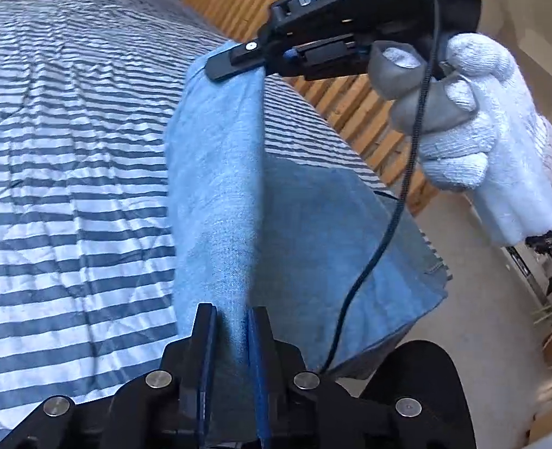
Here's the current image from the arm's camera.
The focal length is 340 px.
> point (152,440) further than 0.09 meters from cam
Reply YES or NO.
NO
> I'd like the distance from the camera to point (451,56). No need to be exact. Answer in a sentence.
The range from the camera to point (451,56) is 0.11 meters.
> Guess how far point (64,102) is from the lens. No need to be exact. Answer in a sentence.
Point (64,102) is at a depth of 0.28 meters.
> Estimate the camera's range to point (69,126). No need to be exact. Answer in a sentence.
Looking through the camera, point (69,126) is about 0.27 meters away.
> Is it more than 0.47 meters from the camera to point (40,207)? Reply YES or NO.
NO
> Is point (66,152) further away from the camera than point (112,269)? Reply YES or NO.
YES
